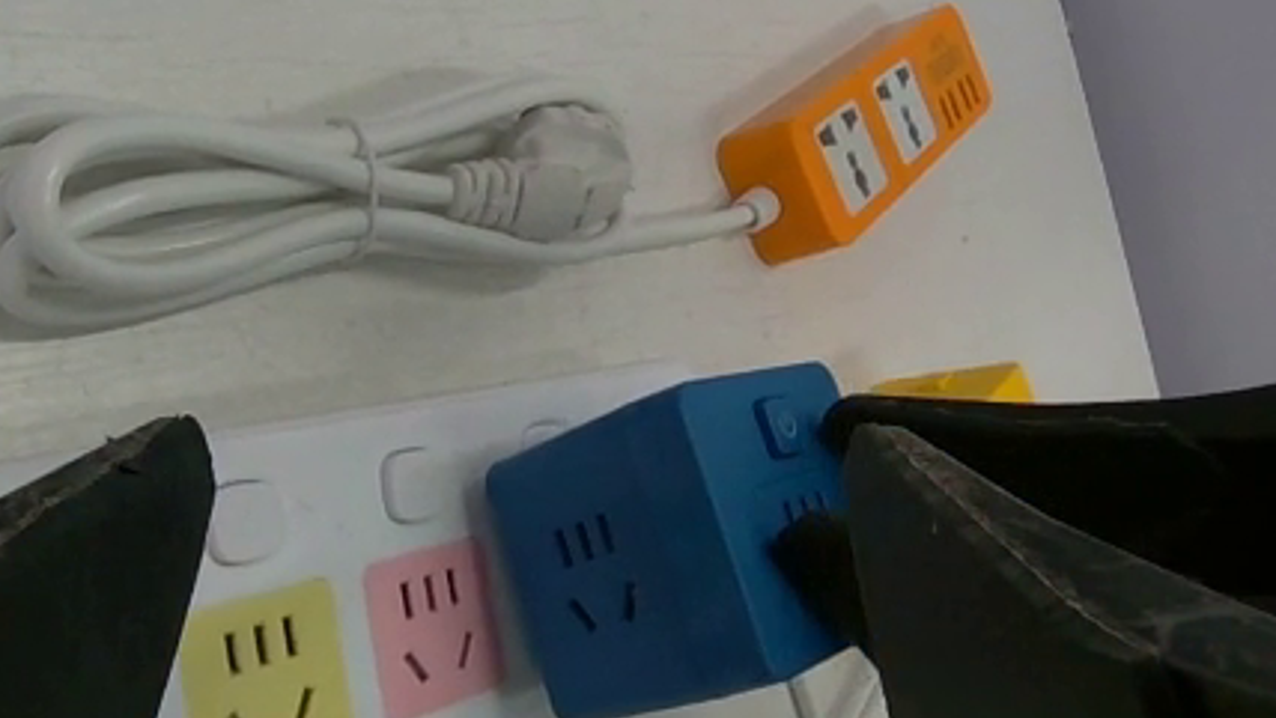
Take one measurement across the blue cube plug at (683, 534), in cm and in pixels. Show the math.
True span ≈ 5.8 cm
Edge pixels: (652, 396), (720, 696)
Span in the image = √((720 - 652)² + (696 - 396)²) = 308 px
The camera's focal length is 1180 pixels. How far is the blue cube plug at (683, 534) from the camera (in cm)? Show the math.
Depth = focal length · true span / span in the image = 1180 · 5.8 / 308 = 22.2 cm
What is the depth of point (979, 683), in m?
0.103
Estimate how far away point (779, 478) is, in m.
0.234
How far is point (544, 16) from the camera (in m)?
0.356
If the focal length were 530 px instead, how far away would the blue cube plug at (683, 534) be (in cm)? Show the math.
Depth = focal length · true span / span in the image = 530 · 5.8 / 308 = 10.0 cm
